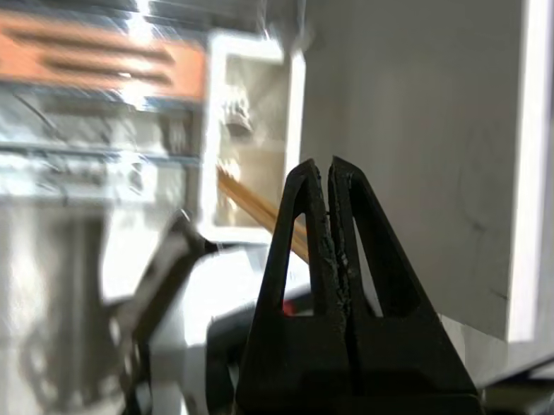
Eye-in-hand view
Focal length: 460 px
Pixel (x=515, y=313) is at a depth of 215 mm.
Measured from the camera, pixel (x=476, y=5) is 237 mm away.
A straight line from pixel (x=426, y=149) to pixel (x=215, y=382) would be 620 mm long.
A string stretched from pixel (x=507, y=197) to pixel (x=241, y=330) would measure 604 mm.
